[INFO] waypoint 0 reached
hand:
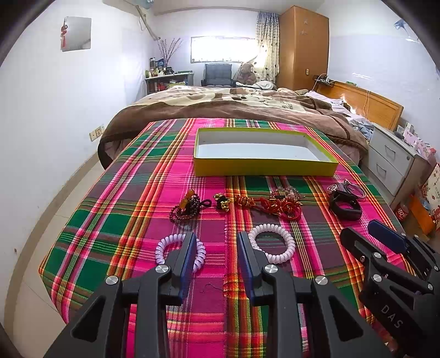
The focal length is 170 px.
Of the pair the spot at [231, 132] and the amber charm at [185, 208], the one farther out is the spot at [231, 132].
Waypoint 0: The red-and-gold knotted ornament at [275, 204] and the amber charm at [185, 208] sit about 11.5 centimetres from each other.
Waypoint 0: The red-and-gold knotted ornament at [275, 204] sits 21.4 centimetres from the camera.
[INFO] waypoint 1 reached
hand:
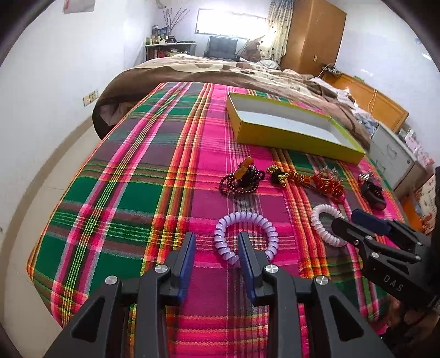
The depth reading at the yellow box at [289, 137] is 21.9 centimetres.
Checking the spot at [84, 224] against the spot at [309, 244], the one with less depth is the spot at [84, 224].
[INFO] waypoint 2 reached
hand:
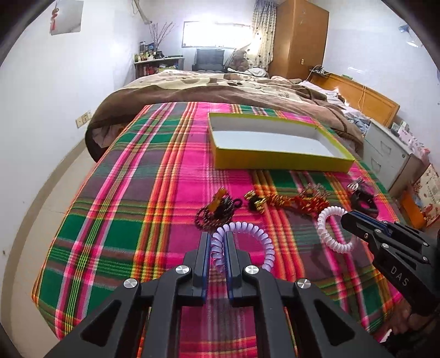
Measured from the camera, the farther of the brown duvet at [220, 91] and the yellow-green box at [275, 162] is the brown duvet.
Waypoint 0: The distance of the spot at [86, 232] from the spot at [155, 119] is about 74.6 centimetres.
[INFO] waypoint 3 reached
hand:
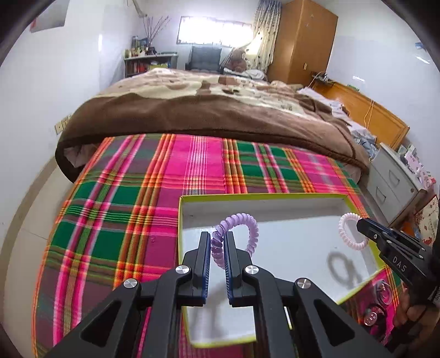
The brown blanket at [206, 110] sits 61.7 centimetres from the camera.
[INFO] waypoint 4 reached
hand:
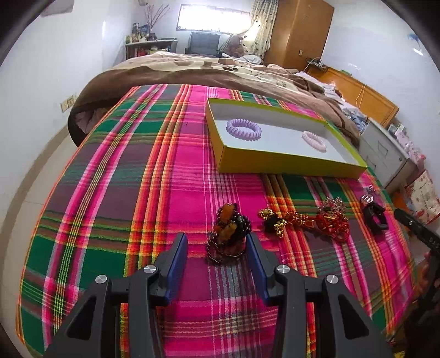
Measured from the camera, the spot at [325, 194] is 19.2 centimetres away.
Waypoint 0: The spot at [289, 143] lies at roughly 38.4 centimetres from the camera.
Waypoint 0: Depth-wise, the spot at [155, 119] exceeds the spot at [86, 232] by 59.4 centimetres.
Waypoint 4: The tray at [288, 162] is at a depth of 18.0 centimetres.
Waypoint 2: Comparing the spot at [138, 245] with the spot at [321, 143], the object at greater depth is the spot at [321, 143].
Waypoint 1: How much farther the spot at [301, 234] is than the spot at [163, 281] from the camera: 7.2 centimetres.
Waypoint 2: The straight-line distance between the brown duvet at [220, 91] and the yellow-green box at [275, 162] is 77.5 centimetres.
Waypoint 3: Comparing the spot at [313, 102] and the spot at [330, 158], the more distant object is the spot at [313, 102].
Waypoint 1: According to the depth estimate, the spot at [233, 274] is 11.4 centimetres from the camera.
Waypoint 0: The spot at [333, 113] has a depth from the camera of 105.0 centimetres.
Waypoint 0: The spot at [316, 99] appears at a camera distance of 118.6 centimetres.
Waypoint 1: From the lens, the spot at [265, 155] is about 21.8 centimetres away.
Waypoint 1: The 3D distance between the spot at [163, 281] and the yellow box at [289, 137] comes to 23.1 centimetres.
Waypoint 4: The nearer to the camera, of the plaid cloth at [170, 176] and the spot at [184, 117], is the plaid cloth at [170, 176].
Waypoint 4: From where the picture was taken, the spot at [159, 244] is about 12.0 centimetres away.
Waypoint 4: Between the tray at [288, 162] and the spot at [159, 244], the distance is 15.8 centimetres.
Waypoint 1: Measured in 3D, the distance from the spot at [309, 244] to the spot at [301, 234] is 1.3 centimetres.
